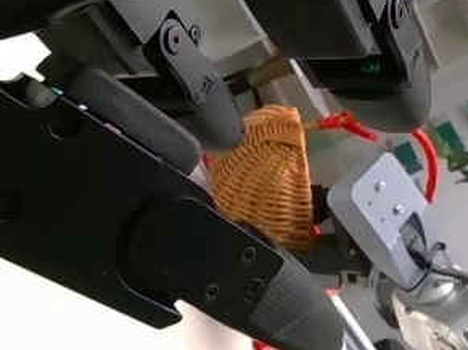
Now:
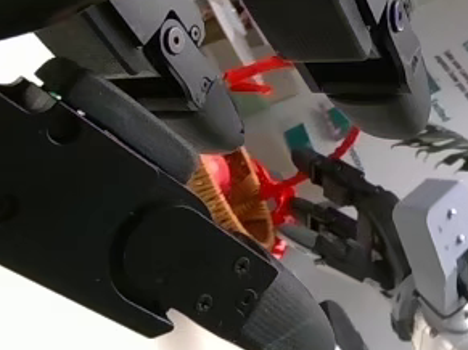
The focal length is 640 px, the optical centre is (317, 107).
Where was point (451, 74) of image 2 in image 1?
out of view
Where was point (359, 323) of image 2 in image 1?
out of view
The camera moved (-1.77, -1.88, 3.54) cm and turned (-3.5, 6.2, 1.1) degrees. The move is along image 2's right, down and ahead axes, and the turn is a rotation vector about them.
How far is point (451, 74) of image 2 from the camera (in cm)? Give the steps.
Same point in image 1: out of view, so can't triangulate
Depth ≈ 384.0 cm
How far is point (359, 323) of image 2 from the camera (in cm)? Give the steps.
Same point in image 1: out of view, so can't triangulate
Depth ≈ 298.9 cm
